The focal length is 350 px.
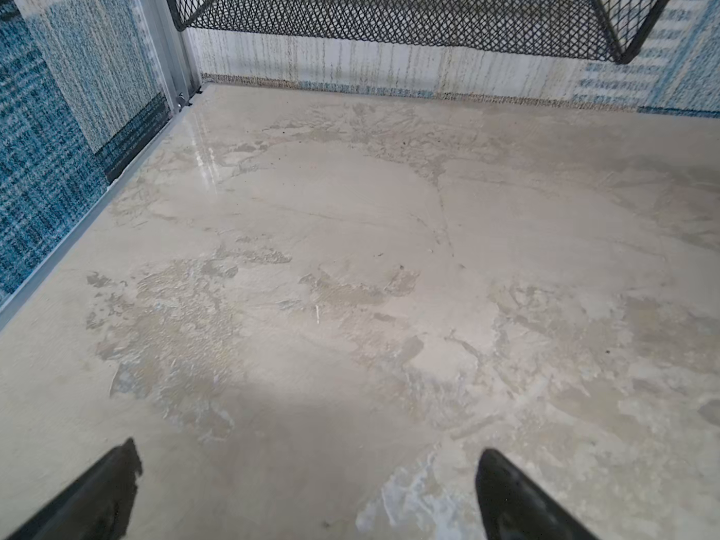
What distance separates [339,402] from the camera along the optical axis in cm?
17.2

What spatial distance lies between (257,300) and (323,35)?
0.709 feet

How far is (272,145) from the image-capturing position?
30.8 cm

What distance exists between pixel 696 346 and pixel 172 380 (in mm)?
276

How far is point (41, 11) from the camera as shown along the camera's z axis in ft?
0.781

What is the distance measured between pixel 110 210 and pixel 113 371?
0.135 meters

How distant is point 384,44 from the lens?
0.369 metres

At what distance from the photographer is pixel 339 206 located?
0.263 m

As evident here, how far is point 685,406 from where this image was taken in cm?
19.1

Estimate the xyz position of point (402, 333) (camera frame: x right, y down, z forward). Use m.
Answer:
(0.022, 0.033, 0.200)

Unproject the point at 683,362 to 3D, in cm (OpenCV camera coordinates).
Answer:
(16.2, 4.4, 20.6)

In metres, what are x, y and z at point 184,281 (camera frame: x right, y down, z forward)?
(-0.114, 0.007, 0.208)

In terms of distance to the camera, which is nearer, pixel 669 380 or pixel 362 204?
pixel 669 380

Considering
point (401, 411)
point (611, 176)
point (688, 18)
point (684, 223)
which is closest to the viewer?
point (401, 411)

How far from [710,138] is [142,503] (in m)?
0.483

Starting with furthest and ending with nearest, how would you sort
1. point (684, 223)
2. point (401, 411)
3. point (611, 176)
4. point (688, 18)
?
point (688, 18) → point (611, 176) → point (684, 223) → point (401, 411)

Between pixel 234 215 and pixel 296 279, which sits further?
pixel 234 215

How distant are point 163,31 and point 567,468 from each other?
19.47 inches

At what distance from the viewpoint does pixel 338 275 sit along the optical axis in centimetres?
22.2

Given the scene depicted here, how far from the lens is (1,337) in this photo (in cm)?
17.2

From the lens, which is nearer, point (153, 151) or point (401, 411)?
point (401, 411)

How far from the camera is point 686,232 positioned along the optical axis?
269 millimetres

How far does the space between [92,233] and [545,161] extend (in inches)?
14.21
